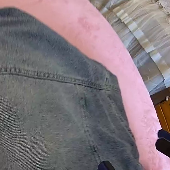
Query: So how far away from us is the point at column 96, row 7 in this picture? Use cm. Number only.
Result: 130.6
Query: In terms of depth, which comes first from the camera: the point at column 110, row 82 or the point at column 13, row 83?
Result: point at column 13, row 83
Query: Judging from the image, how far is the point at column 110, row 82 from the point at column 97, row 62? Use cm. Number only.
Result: 5.3
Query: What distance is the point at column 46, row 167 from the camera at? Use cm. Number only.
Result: 14.4
